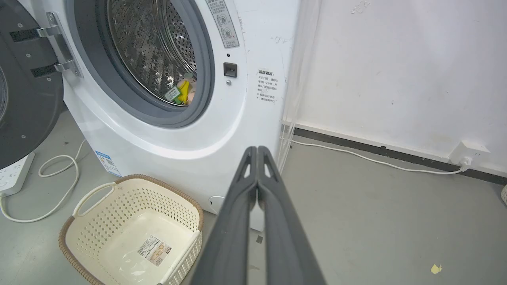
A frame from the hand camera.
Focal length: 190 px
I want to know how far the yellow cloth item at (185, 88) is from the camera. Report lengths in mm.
592

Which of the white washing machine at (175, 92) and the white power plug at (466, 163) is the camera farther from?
white power plug

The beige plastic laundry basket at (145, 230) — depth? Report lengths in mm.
581

